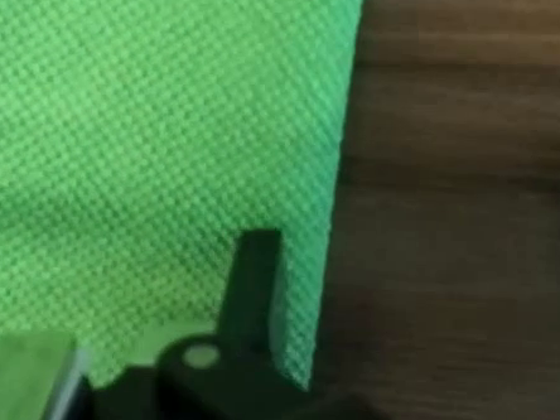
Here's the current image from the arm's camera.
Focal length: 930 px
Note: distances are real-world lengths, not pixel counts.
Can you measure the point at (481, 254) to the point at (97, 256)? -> 7.1 cm
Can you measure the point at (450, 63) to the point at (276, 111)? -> 3.4 cm
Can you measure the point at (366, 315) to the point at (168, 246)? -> 4.4 cm
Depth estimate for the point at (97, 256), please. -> 16.4 cm
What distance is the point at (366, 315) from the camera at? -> 18.3 cm
